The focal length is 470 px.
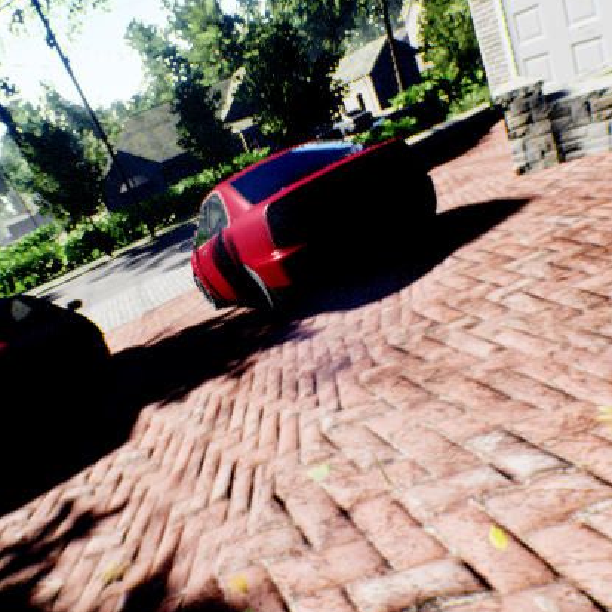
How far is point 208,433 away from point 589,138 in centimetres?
461

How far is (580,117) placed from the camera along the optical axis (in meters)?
4.75

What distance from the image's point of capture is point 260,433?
2920mm

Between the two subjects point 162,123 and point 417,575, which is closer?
point 417,575

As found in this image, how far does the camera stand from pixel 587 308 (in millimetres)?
2669

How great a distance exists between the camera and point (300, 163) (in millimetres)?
4705

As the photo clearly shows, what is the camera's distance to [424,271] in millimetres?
4068

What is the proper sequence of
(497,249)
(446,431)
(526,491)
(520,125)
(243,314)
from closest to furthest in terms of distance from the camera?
(526,491) < (446,431) < (497,249) < (520,125) < (243,314)

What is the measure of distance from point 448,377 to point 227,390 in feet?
6.19

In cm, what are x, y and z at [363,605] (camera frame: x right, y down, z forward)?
(19, 101, 169)

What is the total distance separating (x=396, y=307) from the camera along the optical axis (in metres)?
3.66

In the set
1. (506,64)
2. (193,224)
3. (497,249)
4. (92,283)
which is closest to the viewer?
(497,249)

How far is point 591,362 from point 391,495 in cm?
114

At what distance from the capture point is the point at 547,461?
1.93 meters

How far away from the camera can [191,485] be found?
278cm

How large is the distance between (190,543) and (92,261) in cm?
2552

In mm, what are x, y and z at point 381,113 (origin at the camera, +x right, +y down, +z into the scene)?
(6500, -16881, 40621)

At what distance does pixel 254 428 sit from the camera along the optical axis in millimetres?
3012

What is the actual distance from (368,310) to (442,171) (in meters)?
6.21

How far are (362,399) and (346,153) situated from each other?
2.86 meters

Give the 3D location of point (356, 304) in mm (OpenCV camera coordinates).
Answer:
(432, -28, 4203)

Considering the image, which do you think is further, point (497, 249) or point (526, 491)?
point (497, 249)

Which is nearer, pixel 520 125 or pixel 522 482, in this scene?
pixel 522 482
